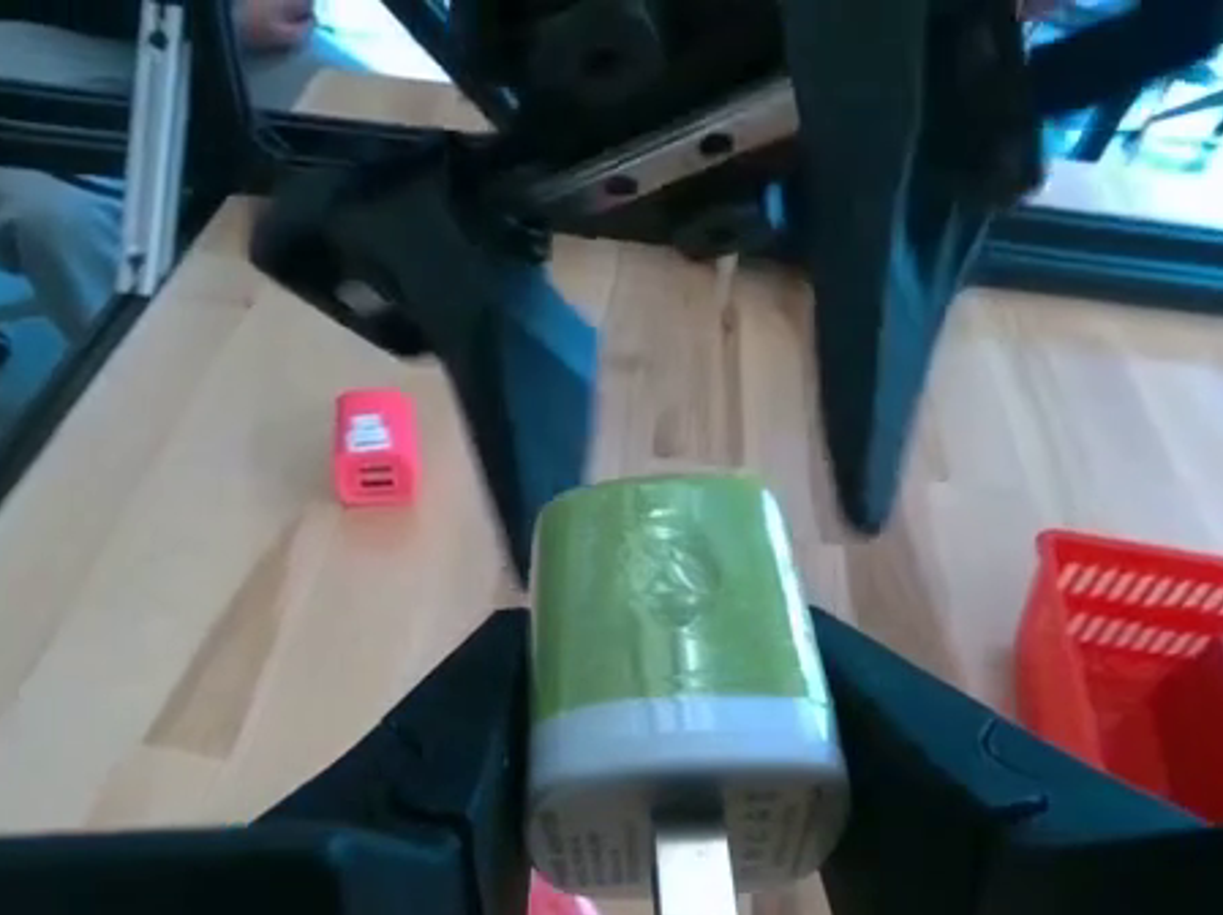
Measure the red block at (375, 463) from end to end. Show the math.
Actual size ~ 5.0 cm
Endpoints: (375, 390), (375, 505)
Size in pixels = 505 - 390 = 115 px
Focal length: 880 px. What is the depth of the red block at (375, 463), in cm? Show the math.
Distance from the camera = focal length * actual size / size in pixels = 880 * 5.0 / 115 = 38.3 cm
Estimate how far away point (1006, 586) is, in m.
0.385
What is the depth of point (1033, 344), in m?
0.505
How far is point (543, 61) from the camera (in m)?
0.160
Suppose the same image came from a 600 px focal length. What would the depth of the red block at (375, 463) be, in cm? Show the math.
Distance from the camera = focal length * actual size / size in pixels = 600 * 5.0 / 115 = 26.1 cm
